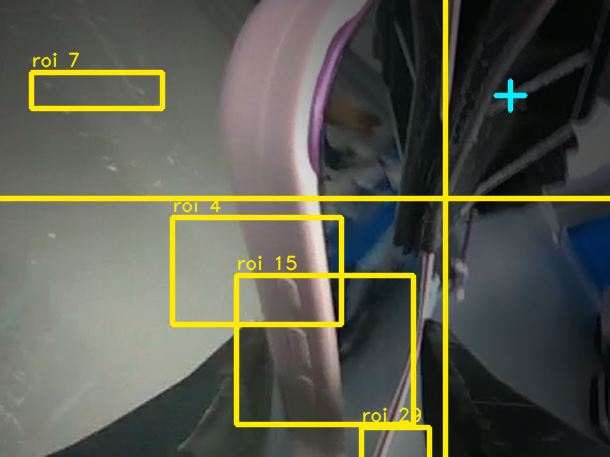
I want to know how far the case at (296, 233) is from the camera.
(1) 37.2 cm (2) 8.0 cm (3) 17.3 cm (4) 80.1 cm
(2) 8.0 cm
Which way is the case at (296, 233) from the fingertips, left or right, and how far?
Left by 0.6 cm
